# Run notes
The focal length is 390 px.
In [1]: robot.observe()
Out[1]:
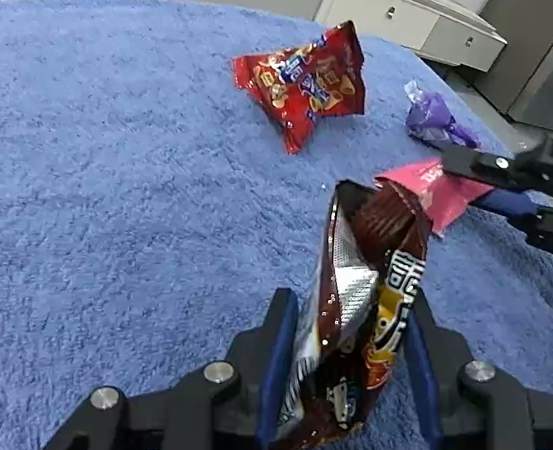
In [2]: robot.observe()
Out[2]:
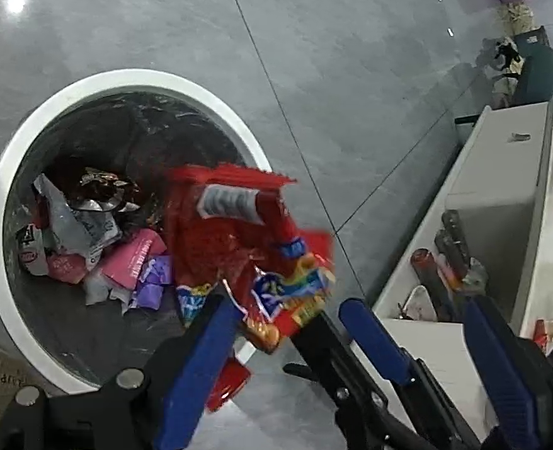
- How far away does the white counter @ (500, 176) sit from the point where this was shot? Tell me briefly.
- About 84.5 cm.
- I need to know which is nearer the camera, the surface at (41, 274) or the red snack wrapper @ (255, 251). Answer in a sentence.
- That would be the red snack wrapper @ (255, 251).
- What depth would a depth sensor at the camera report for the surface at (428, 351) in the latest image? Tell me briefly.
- Maybe 55.1 cm.
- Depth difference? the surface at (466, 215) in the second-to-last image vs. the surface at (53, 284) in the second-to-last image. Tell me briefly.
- Approximately 10.8 cm.
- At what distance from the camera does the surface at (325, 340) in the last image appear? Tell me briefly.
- Estimated at 15.5 cm.
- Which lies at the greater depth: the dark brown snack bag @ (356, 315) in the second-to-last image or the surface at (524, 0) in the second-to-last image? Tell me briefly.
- Farther: the surface at (524, 0) in the second-to-last image
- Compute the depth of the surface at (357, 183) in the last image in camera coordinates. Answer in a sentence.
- The surface at (357, 183) in the last image sits about 88.5 cm away.
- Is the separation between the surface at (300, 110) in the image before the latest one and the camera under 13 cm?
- no
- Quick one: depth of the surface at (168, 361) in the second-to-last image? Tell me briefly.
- Around 13.2 cm.
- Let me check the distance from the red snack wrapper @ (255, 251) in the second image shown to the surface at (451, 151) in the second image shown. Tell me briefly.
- roughly 136.6 cm
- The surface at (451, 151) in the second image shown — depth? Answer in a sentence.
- I'd estimate 130.6 cm.
